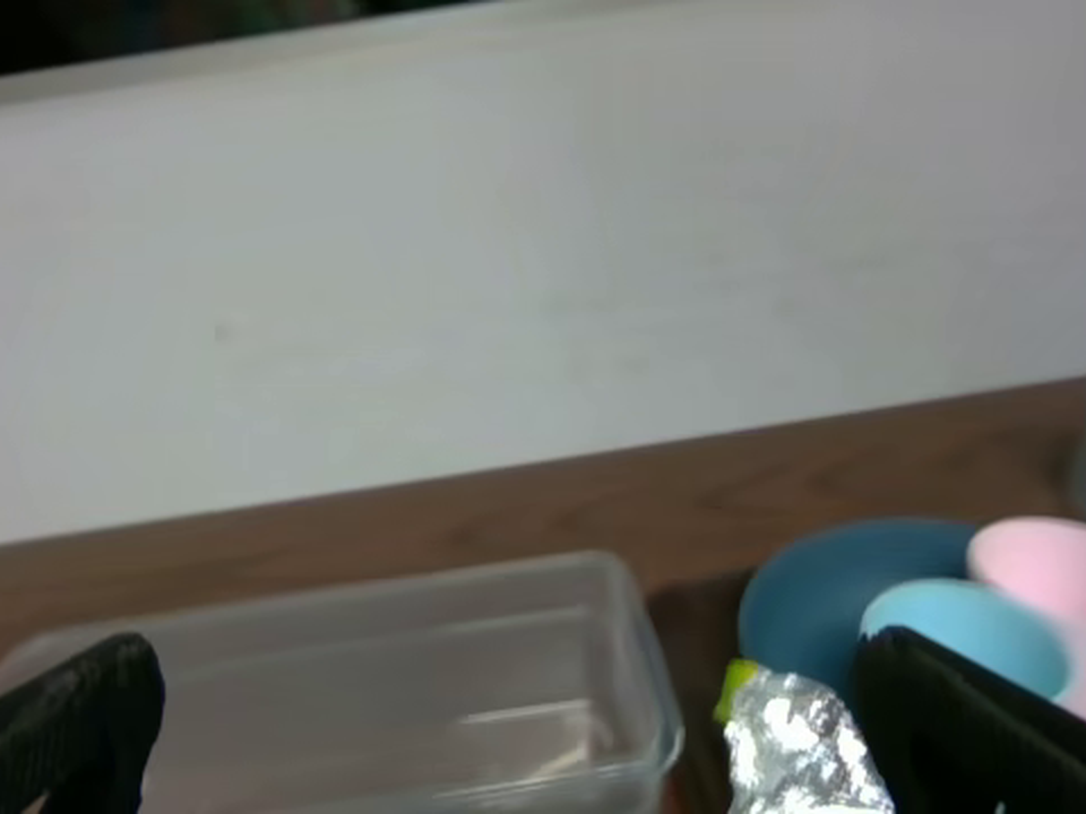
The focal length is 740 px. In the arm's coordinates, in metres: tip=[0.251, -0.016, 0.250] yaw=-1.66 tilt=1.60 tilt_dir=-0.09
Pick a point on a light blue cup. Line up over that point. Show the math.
Light blue cup: at (953, 611)
Where the gripper would land: below the picture
Error right in the picture ≈ 0.185 m
Error up in the picture ≈ 0.191 m
Picture right, in the arm's axes = (cos(yaw), sin(yaw)) = (cos(-1.66), sin(-1.66)) = (-0.089, -0.996)
Picture up, in the arm's axes = (-sin(yaw), cos(yaw)) = (0.996, -0.089)
Move = error right × picture right + error up × picture up = 0.185 × (-0.089, -0.996) + 0.191 × (0.996, -0.089) = (0.174, -0.201) m
New position = tip + move = (0.251, -0.016) + (0.174, -0.201) = (0.425, -0.217) m
Length of the move = √(0.174² + (-0.201)²) = 0.266 m
Lined up before moving (within 0.02 m)? 0.266 ≥ 0.02, so no
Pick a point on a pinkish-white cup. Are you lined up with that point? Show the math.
Pinkish-white cup: at (1059, 564)
Where the gripper would land: below the picture
Error right in the picture ≈ 0.250 m
Error up in the picture ≈ 0.217 m
Picture right, in the arm's axes = (cos(yaw), sin(yaw)) = (cos(-1.66), sin(-1.66)) = (-0.089, -0.996)
Picture up, in the arm's axes = (-sin(yaw), cos(yaw)) = (0.996, -0.089)
Move = error right × picture right + error up × picture up = 0.250 × (-0.089, -0.996) + 0.217 × (0.996, -0.089) = (0.194, -0.268) m
New position = tip + move = (0.251, -0.016) + (0.194, -0.268) = (0.445, -0.284) m
Length of the move = √(0.194² + (-0.268)²) = 0.331 m
Lined up (within 0.02 m)? 0.331 ≥ 0.02, so no
